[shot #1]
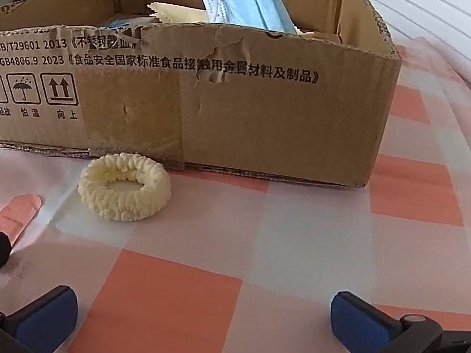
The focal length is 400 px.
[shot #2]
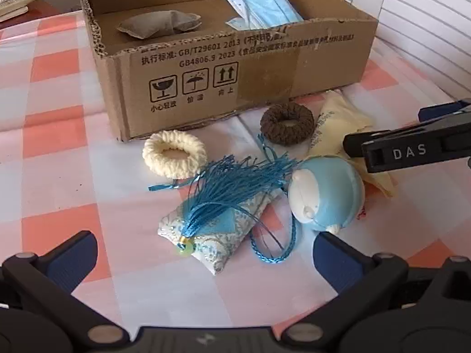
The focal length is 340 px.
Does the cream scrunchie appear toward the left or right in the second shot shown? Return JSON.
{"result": "left"}

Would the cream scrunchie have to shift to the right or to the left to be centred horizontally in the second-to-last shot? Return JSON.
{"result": "right"}

